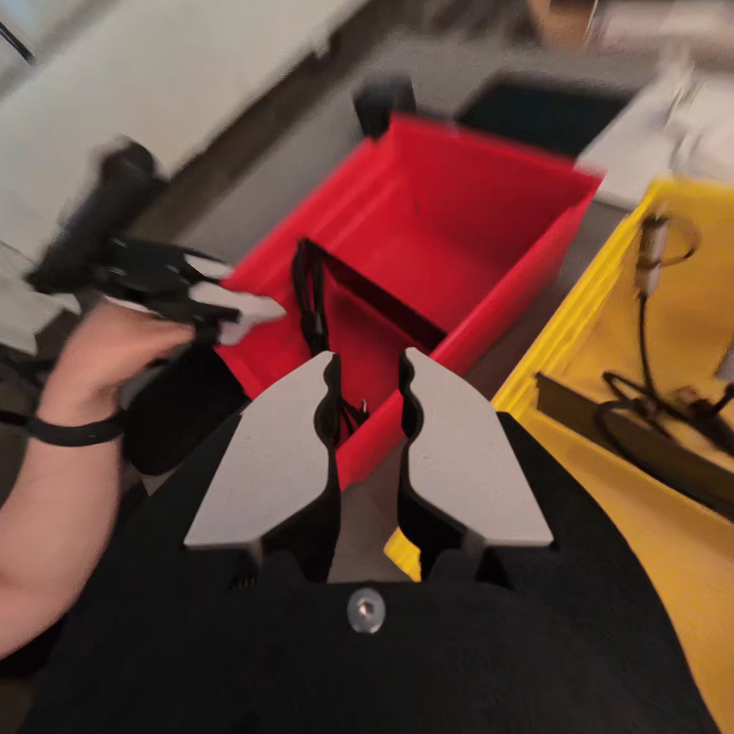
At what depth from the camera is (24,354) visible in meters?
2.103

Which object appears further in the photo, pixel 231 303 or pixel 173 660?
pixel 231 303

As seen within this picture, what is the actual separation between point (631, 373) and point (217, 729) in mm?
316

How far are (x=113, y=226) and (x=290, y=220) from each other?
14.4 cm

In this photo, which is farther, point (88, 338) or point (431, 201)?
point (431, 201)

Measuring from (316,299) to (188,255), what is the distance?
12.4cm

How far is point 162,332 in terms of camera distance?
293mm

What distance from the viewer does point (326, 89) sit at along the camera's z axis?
7.171 feet

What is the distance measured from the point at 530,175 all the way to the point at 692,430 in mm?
218

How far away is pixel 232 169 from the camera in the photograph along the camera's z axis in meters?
2.161

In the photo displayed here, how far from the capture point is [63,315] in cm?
215.7

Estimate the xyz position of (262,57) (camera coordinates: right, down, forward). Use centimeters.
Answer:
(-70.0, -206.2, 231.2)

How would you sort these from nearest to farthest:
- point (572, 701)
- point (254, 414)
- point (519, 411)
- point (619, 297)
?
1. point (572, 701)
2. point (254, 414)
3. point (519, 411)
4. point (619, 297)

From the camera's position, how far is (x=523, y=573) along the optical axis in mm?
58

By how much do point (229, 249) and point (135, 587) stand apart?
0.538 m

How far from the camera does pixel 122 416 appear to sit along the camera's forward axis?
32.4 centimetres

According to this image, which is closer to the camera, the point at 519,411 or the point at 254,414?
the point at 254,414

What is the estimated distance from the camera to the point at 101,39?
72.73 inches

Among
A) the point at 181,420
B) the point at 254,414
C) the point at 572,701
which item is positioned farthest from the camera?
the point at 181,420

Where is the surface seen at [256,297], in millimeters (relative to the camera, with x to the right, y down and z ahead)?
(-105, -66, 323)

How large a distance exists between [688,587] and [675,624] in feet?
0.076

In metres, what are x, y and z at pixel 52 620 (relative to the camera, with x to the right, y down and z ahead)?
(-0.295, 0.237, 0.313)

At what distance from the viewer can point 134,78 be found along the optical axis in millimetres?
1997
